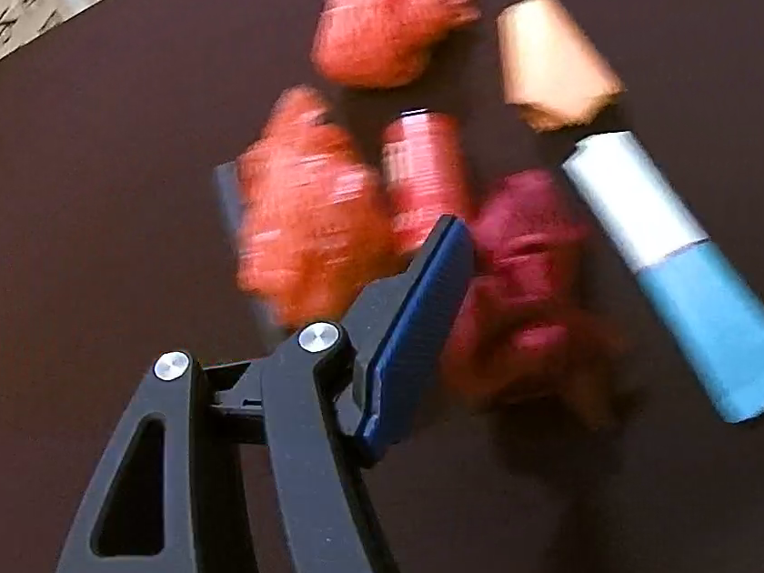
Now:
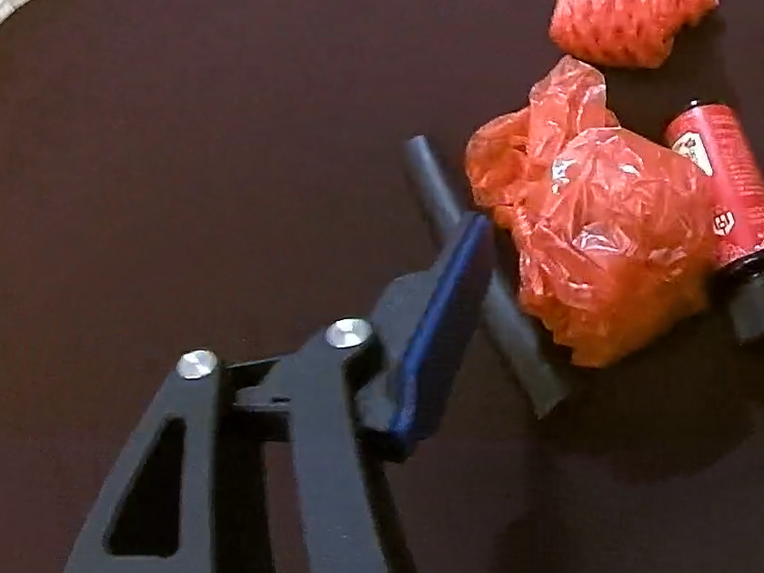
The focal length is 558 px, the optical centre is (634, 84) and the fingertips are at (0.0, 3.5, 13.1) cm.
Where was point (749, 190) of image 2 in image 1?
[431, 189]
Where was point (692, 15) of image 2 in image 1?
[430, 33]
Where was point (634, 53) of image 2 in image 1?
[375, 75]
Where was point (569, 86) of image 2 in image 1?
[289, 113]
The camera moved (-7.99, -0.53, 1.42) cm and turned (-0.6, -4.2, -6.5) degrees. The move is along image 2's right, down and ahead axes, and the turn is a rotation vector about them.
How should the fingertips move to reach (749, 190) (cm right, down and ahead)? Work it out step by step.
In image 1: (431, 189)
Lens distortion: small
With the camera's turn undone = (431, 189) rotated by (0.6, 4.2, 6.5) degrees = (467, 160)
Disparity in x = 467 - 749 = -282 px
Pixels from centre = 467 - 634 = -167 px
Depth = (focal length · move right - pixels from centre · move ahead) / disparity = (558 · (-7.99) - (-167) · 1.42) / (-282) = (-4458.42 - (-237.14)) / (-282) = -4221.28 / (-282) = 15.0 cm
Right of the camera = (x - centre x) · depth / focal length = (749 - 634) · 15.0 / 558 = 3.1 cm
Down from the camera = (y - centre y) · depth / focal length = (190 - 84) · 15.0 / 558 = 2.8 cm
From the fingertips = (right, down, depth) - fingertips = (3.1, 2.8, 15.0) - (0.0, 3.5, 13.1) = (3.1, -0.7, 1.9) cm
If I closed now, would that point be between the fingertips? no
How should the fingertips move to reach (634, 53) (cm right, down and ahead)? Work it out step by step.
In image 1: (375, 75)
Lens distortion: too large to triangulate
Depth by eye ≈ 18.2 cm
Right of the camera = (x - centre x) · depth / focal length = (634 - 634) · 18.2 / 558 = 0.0 cm
Down from the camera = (y - centre y) · depth / focal length = (53 - 84) · 18.2 / 558 = -1.0 cm
From the fingertips = (right, down, depth) - fingertips = (0.0, -1.0, 18.2) - (0.0, 3.5, 13.1) = (0.0, -4.5, 5.1) cm
If I closed now, would that point be between the fingertips? no
